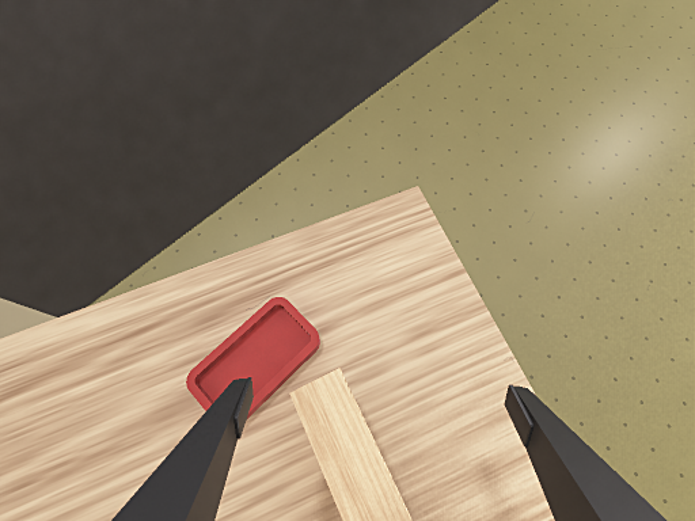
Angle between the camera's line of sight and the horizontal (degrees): 68
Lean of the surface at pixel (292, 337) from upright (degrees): 90
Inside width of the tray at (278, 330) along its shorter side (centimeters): 3
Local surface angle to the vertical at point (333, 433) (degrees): 90
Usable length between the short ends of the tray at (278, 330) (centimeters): 7
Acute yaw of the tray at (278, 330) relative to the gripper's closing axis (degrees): 46
